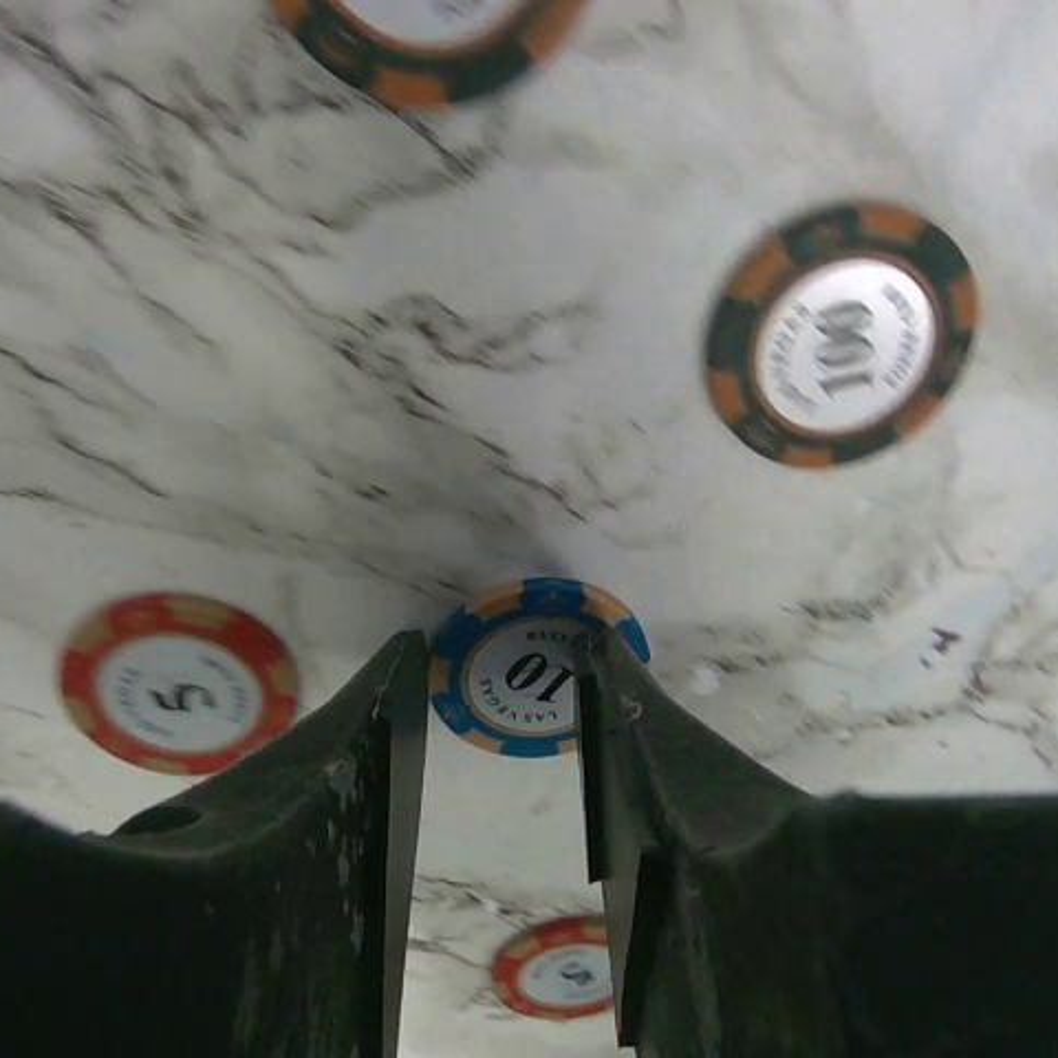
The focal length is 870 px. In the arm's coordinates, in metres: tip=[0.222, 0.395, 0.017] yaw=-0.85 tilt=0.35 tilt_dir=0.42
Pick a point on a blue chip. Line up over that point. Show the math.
Blue chip: at (541, 668)
Going straight down, the gripper lands at: (516, 640)
Offset right in the image ≈ 0.005 m
Offset up in the image ≈ -0.007 m
Image right, in the arm's axes = (cos(yaw), sin(yaw)) = (cos(-0.85), sin(-0.85)) = (0.660, -0.751)
Image up, in the arm's axes = (-sin(yaw), cos(yaw)) = (0.751, 0.660)
Move = offset right · image right + offset up · image up = 0.005 · (0.660, -0.751) + (-0.007) · (0.751, 0.660) = (-0.002, -0.008) m
Goal = tip + move = (0.222, 0.395) + (-0.002, -0.008) = (0.220, 0.387) m
Length of the move = √((-0.002)² + (-0.008)²) = 0.008 m
Already lined up (within 0.02 m)? 0.008 < 0.02, so yes
